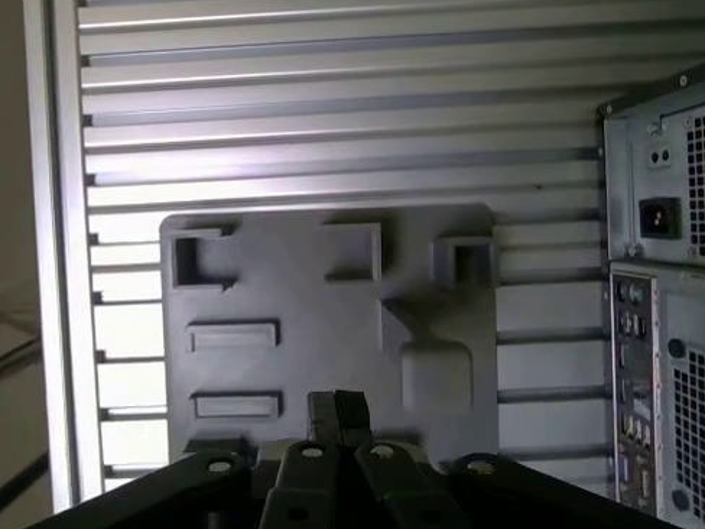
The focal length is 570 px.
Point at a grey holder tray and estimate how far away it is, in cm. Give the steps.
Pixel: (304, 321)
Edges: (164, 342), (495, 331)
Span in pixels = √((495 - 164)² + (342 - 331)²) = 331 px
Actual span ≈ 21.5 cm
Depth = focal length · actual span / span in pixels = 570 · 21.5 / 331 = 37.0 cm
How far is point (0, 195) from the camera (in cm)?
116.0
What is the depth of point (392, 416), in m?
0.37
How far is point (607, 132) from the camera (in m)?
0.36
